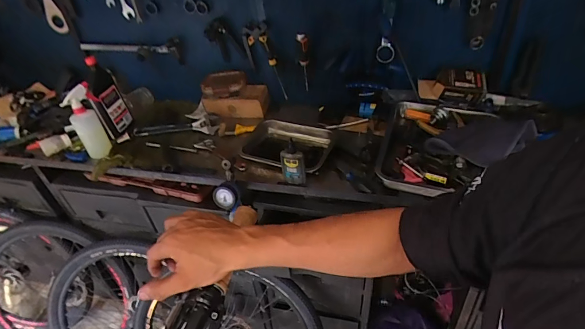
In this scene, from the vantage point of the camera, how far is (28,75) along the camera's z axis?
143.2cm

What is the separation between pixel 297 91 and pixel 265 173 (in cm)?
36.9

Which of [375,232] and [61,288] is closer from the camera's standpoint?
[375,232]

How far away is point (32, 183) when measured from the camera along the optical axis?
48.10 inches

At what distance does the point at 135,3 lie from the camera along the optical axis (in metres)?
1.125

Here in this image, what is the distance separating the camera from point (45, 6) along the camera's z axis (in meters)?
1.209

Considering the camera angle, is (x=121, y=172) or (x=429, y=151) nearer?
(x=429, y=151)

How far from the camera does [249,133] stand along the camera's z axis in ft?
3.677

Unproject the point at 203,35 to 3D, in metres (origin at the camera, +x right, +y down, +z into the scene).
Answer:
(-0.286, -0.415, 1.120)

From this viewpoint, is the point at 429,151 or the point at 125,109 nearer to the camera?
the point at 429,151

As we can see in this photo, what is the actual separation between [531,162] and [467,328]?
1.148m

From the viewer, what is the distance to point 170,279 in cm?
43.1

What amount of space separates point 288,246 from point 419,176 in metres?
0.406

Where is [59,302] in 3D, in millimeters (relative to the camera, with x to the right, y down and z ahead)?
(-818, 486, 1219)

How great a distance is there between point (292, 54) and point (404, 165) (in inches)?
20.20

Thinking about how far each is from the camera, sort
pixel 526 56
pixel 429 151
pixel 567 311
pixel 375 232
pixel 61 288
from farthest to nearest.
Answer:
pixel 61 288 > pixel 526 56 > pixel 429 151 > pixel 375 232 > pixel 567 311

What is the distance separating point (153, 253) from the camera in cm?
45.0

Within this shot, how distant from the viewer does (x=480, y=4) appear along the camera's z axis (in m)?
0.873

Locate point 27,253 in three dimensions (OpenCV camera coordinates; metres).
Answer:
(-1.203, 0.405, 1.578)

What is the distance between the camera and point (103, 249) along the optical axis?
3.850ft

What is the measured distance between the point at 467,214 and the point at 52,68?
1595mm

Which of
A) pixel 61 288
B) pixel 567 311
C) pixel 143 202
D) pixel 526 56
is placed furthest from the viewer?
pixel 61 288

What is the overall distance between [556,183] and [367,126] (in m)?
0.859
